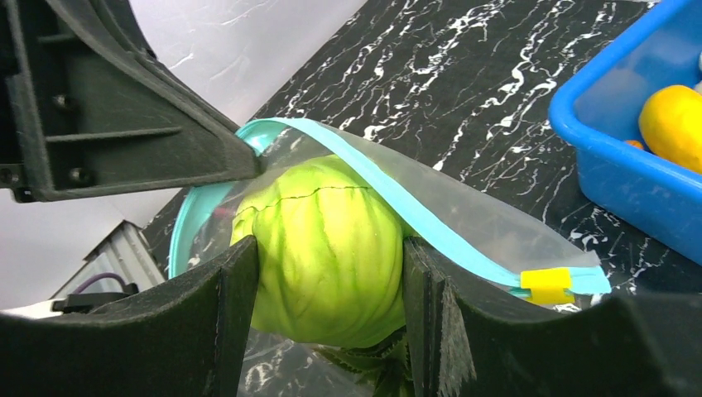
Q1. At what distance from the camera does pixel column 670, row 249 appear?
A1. 31.9cm

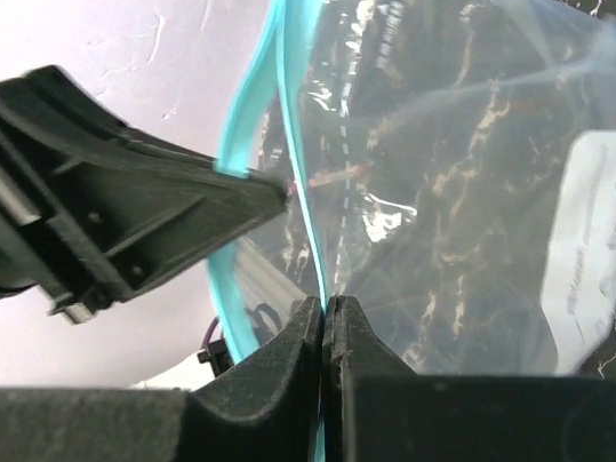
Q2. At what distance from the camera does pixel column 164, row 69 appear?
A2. 65.8cm

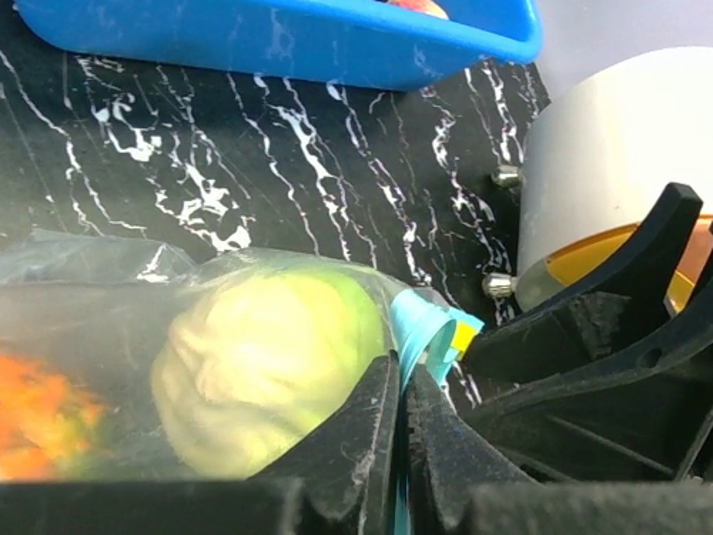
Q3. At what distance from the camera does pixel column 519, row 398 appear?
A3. 21.9cm

